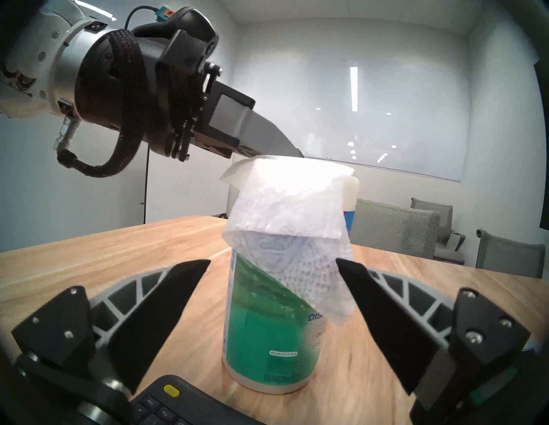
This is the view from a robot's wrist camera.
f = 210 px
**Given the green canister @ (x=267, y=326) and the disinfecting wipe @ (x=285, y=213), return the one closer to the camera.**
the disinfecting wipe

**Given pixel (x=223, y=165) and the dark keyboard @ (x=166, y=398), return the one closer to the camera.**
the dark keyboard @ (x=166, y=398)

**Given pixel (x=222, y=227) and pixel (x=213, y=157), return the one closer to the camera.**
pixel (x=222, y=227)

